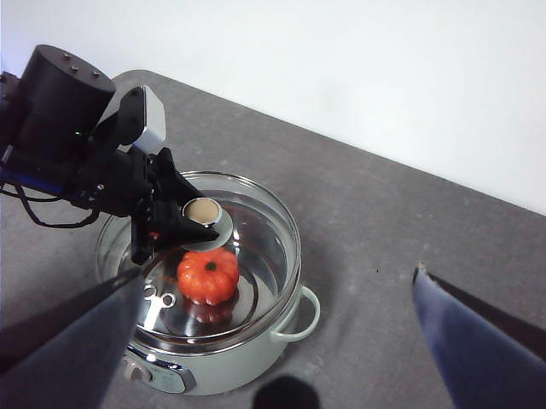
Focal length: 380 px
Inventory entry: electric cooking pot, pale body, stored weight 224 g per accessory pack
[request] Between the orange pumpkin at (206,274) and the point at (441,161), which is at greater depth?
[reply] The point at (441,161) is farther.
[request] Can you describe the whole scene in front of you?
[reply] A pale pot with a shiny metal interior and a curved side handle sits on a dark grey surface, with a red-orange pumpkin-shaped item inside it. A black mechanical arm reaches in from the left, by a round tan piece over the pot. Blurry dark gripper fingers show at the lower edges, and the background is plain white.
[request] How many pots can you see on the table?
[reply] One pot
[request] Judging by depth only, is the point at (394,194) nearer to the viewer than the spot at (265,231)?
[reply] no
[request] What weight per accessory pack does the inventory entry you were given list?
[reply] The entry lists 224 g per accessory pack.
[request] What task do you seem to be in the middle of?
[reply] Handling items at a cooking pot
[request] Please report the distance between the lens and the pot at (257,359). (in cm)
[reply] Around 43.8 cm.
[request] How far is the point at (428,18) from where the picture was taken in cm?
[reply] The point at (428,18) sits about 63.2 cm away.
